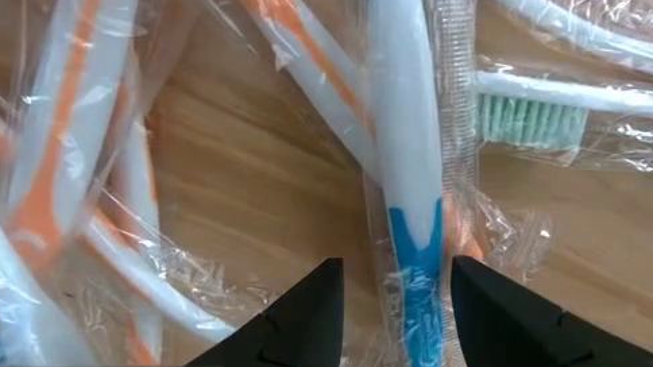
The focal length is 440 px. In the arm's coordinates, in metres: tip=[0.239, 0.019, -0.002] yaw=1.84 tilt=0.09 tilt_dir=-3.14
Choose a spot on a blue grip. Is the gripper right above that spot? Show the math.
Blue grip: pixel (404, 185)
Where the gripper would land: (405, 270)
Error right in the image: about -0.001 m
Error up in the image: about 0.022 m
Image right, in the arm's axes = (cos(yaw), sin(yaw)) = (cos(1.84), sin(1.84)) = (-0.266, 0.964)
Image up, in the arm's axes = (-sin(yaw), cos(yaw)) = (-0.964, -0.266)
Move = error right * image right + error up * image up = -0.001 * (-0.266, 0.964) + 0.022 * (-0.964, -0.266) = (-0.021, -0.007) m
Target = tip + move = (0.239, 0.019) + (-0.021, -0.007) = (0.218, 0.012) m
Length of the move = sqrt((-0.021)^2 + (-0.007)^2) = 0.022 m
Lined up (within 0.02 m)? 0.022 >= 0.02, so no
